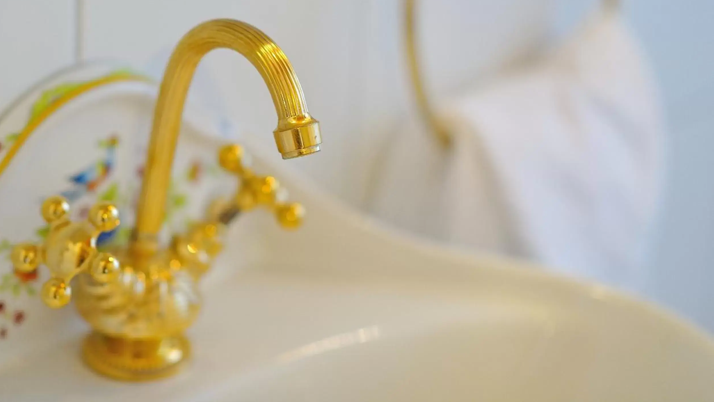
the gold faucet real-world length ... 7 inches.
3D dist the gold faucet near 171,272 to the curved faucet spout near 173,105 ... 4 inches.
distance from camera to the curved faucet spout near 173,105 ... 28 inches.
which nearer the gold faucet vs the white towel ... The gold faucet.
